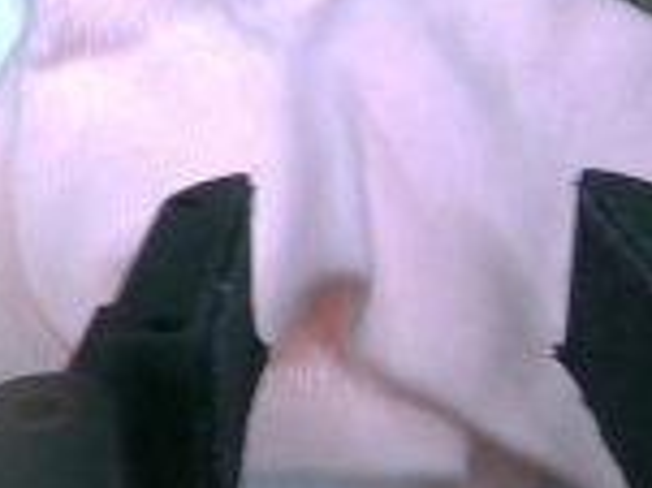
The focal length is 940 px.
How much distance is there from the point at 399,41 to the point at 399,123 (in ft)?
0.049

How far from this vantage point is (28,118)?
144 millimetres

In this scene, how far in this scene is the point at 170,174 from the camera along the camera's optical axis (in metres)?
0.130

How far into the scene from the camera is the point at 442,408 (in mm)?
127

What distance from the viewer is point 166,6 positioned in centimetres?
15.2

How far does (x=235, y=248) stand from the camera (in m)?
0.089

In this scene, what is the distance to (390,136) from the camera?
13.5 centimetres

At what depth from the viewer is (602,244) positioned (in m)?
0.092

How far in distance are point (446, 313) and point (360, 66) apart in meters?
0.040

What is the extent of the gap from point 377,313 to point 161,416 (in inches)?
2.07

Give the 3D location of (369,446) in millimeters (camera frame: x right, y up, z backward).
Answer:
(6, -27, -129)

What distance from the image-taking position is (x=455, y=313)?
0.125 meters

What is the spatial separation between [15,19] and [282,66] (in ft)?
0.183

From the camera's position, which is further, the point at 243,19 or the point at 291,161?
the point at 243,19

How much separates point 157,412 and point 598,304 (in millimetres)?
45

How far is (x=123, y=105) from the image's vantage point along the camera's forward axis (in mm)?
145

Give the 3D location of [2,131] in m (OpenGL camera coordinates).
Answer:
(-0.050, 0.017, -0.144)

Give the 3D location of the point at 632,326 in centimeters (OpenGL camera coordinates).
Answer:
(2.8, -0.7, -8.6)
